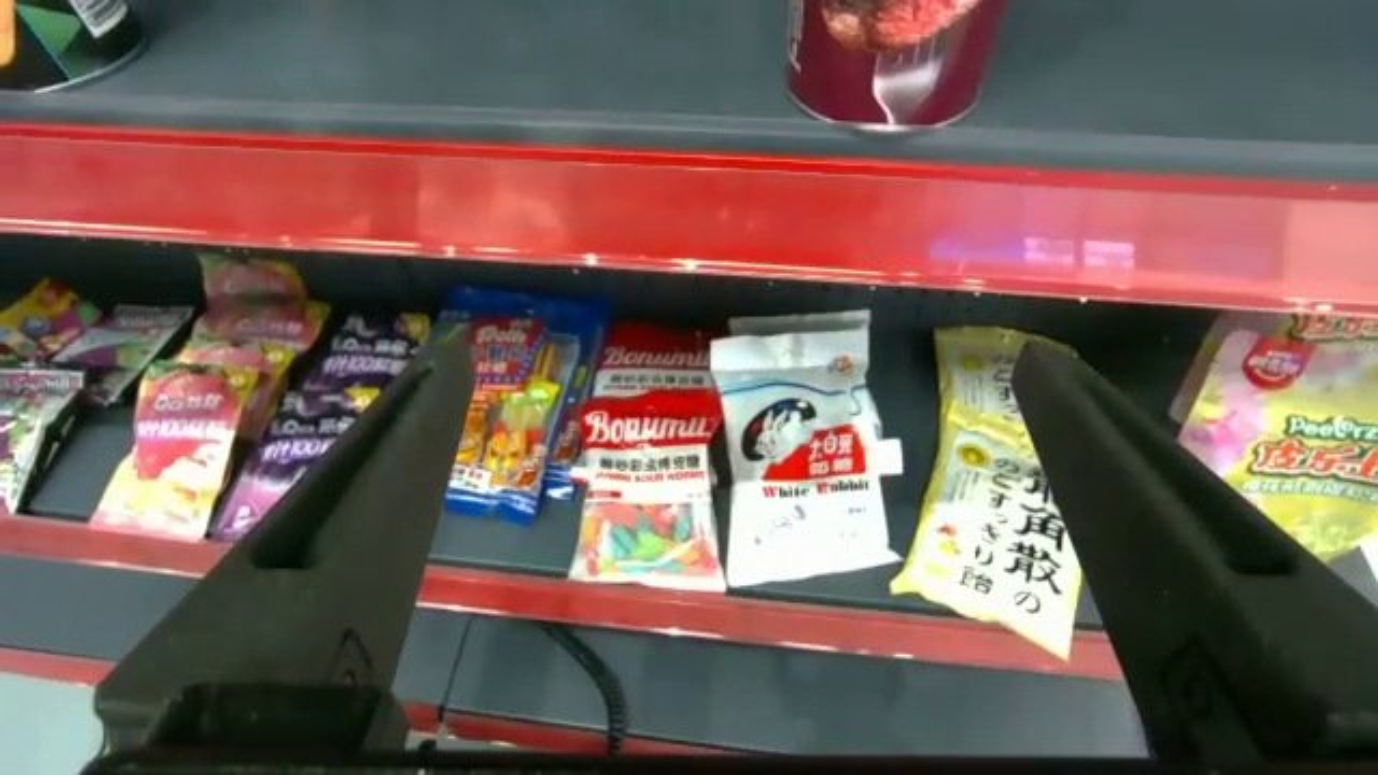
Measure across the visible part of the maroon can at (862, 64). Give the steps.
Physical size ≈ 5.9 cm
Edge pixels: (789, 64), (985, 64)
Apparent size = 985 - 789 = 196 px
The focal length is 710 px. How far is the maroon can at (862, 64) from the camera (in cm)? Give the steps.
Distance = focal length · physical size / apparent size = 710 · 5.9 / 196 = 21.4 cm
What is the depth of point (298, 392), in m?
0.69
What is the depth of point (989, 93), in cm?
23.3
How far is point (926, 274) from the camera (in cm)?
23.3
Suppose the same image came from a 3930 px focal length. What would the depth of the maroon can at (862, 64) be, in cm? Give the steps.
Distance = focal length · physical size / apparent size = 3930 · 5.9 / 196 = 118.3 cm
